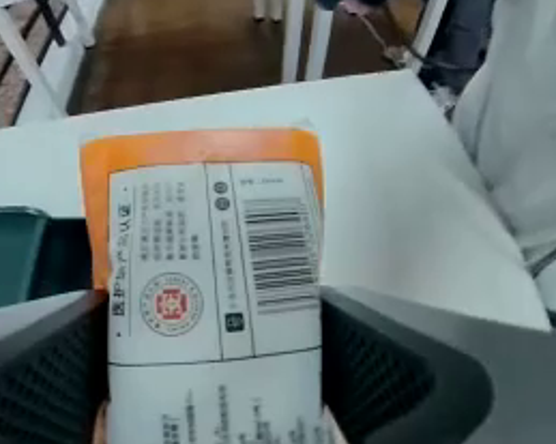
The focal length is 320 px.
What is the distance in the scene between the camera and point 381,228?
1.145 ft

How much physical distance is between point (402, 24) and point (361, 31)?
1.042 ft

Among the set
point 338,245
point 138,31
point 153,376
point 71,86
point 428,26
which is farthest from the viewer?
point 138,31

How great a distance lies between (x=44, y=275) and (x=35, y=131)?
10.12 inches

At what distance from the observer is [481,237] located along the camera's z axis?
1.157 ft

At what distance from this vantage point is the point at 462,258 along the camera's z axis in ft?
1.12

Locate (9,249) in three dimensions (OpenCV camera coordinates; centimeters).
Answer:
(-22.1, 3.6, 21.9)

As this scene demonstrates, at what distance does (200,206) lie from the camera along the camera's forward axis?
0.266 ft

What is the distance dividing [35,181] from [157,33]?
1.70 metres

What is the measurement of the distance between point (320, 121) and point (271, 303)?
36.1 cm

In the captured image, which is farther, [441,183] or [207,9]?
[207,9]

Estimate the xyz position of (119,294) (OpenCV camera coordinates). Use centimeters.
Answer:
(-3.6, 1.9, 7.2)

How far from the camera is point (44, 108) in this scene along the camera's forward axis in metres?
1.11

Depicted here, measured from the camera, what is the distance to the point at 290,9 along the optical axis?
1.02 meters

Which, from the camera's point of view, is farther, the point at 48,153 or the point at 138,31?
the point at 138,31

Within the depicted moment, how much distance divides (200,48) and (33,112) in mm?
955

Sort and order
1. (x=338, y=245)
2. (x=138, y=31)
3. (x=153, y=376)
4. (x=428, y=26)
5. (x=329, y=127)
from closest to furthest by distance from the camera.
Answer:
(x=153, y=376), (x=338, y=245), (x=329, y=127), (x=428, y=26), (x=138, y=31)

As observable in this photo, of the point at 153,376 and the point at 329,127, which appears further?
the point at 329,127

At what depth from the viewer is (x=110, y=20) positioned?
1627 millimetres

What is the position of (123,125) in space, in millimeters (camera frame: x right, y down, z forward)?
(-202, -124, 379)

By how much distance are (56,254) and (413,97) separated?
47.2cm

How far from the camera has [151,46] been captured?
1545mm

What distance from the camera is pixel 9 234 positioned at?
22.4cm
